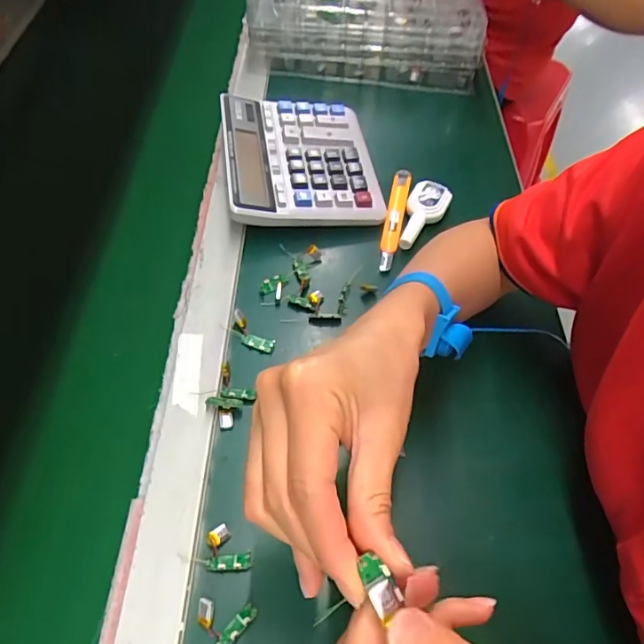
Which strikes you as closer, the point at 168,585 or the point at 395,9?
the point at 168,585

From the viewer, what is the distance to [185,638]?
0.315 metres

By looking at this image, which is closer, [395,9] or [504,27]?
[395,9]

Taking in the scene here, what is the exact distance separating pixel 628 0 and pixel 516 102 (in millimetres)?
273

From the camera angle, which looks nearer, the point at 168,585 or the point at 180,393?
the point at 168,585

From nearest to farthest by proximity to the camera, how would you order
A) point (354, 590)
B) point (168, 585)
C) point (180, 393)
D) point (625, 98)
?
point (354, 590)
point (168, 585)
point (180, 393)
point (625, 98)

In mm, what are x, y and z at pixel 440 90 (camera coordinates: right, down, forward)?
(153, -299, 658)

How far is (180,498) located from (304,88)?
1.768ft

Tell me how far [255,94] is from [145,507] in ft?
1.828

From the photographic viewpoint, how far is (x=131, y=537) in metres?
0.351

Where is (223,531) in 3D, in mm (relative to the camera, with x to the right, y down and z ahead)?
(-66, 141, 344)

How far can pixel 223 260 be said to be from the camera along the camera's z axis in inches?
19.33

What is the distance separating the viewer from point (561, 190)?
332mm

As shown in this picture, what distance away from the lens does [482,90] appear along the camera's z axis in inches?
25.73

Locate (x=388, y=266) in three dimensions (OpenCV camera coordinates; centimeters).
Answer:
(6.3, -5.3, 48.6)

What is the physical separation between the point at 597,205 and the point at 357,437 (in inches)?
8.25

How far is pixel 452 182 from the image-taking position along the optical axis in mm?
717

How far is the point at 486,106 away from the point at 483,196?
11.9cm

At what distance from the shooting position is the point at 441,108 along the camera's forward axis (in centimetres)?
67.1

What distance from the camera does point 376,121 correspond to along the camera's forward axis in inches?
26.60

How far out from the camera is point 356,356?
0.223 m

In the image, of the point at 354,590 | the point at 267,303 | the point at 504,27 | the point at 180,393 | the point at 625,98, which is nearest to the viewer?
the point at 354,590

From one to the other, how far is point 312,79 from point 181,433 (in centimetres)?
49.5
